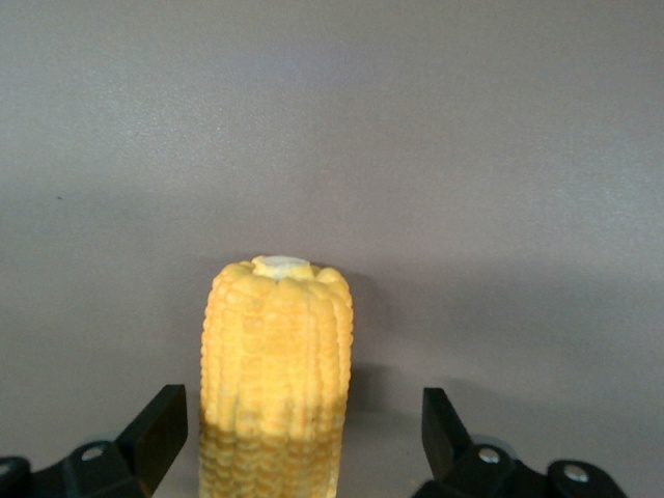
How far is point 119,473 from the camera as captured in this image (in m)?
0.10

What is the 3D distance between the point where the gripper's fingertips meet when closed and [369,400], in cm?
2.6

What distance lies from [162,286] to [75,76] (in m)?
0.09

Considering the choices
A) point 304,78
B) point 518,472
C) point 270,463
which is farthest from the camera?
point 304,78

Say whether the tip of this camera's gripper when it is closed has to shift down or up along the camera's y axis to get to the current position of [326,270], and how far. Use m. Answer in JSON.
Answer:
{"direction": "up", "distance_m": 0.053}

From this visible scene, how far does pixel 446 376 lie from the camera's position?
0.16 m

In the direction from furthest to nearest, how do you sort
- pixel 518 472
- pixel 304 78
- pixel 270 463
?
pixel 304 78 → pixel 270 463 → pixel 518 472

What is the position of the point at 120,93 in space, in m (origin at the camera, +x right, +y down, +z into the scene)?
(-0.085, -0.062, 0.158)

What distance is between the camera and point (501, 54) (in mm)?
149

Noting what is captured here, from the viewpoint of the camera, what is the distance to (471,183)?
0.15 metres

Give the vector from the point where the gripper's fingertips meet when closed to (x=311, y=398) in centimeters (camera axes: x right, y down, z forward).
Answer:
(0.4, -1.4, -3.9)

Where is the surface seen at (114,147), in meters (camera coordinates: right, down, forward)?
(-0.088, -0.041, 0.160)

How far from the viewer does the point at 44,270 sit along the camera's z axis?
0.548 feet

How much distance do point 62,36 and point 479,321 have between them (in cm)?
20.0

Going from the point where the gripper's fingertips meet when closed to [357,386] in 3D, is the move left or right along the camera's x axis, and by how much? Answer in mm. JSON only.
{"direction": "right", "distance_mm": 20}

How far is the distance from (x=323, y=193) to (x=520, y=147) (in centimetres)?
7.8

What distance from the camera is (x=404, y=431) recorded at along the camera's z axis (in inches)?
6.57

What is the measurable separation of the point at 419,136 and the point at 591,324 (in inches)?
3.98

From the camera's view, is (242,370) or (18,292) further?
(18,292)

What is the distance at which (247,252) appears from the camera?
0.16m

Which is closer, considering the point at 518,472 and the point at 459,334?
the point at 518,472

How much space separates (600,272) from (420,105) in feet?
0.31

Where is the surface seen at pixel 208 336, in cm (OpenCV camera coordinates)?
(-4.1, 2.8, 12.9)

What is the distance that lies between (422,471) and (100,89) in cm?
20.5

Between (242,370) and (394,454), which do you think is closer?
(242,370)

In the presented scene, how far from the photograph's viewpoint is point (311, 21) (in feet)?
0.50

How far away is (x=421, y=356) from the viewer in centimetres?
16.3
